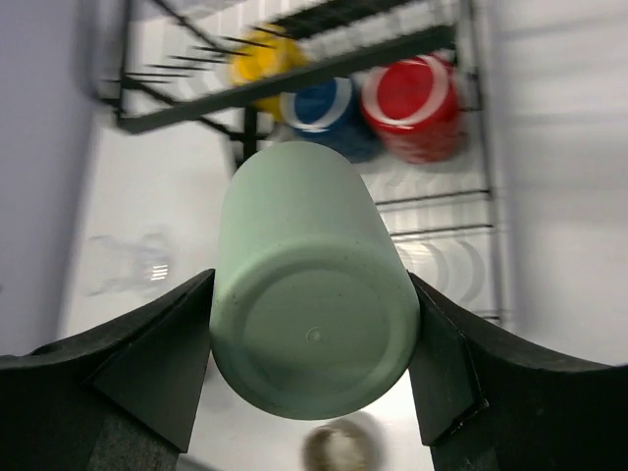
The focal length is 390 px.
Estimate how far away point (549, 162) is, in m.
0.39
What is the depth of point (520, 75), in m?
0.41
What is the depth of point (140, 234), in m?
0.64
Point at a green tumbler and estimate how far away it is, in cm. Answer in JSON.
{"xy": [315, 321], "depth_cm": 10.8}
